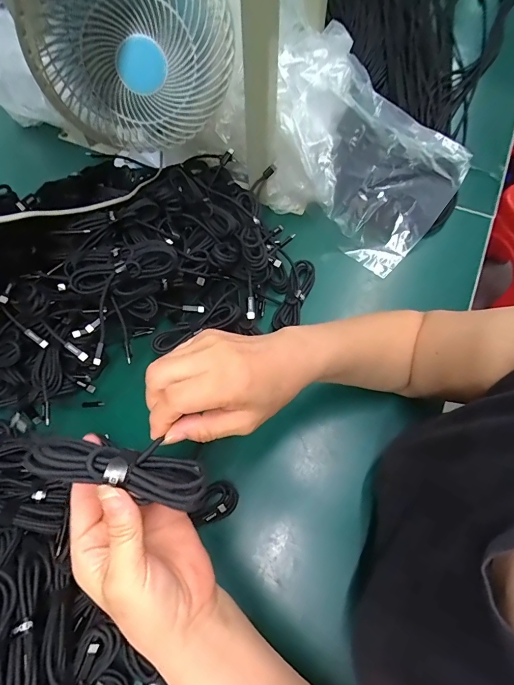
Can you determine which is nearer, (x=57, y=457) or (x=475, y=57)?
(x=57, y=457)

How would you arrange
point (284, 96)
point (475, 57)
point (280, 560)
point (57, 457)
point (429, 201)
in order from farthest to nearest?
point (475, 57), point (429, 201), point (284, 96), point (280, 560), point (57, 457)

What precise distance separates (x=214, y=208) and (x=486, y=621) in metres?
0.453

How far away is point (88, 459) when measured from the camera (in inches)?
8.78

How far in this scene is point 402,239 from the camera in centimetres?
52.4

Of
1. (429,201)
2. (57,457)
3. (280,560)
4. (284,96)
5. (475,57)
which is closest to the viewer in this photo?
(57,457)

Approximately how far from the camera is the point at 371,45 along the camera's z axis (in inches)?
26.28

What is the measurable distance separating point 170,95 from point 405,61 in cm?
50.8

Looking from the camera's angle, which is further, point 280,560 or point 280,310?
point 280,310

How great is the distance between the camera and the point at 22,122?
639mm

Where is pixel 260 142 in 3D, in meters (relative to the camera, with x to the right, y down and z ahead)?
(0.004, -0.259, 0.478)

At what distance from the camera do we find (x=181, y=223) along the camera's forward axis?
494mm

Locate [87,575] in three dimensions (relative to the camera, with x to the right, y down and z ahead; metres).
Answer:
(-0.104, 0.142, 0.225)

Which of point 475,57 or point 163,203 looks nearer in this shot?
point 163,203

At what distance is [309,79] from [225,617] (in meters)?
0.555

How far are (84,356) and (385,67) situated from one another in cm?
72.3

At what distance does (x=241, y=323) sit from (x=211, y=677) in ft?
1.033

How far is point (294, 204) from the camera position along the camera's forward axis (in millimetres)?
551

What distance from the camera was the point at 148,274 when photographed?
404 mm

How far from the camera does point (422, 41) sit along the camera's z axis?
69.4cm

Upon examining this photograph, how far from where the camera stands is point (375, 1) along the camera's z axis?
741mm

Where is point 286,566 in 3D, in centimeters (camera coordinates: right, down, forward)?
(3.0, 22.8, 37.4)

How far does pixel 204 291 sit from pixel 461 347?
30.2cm
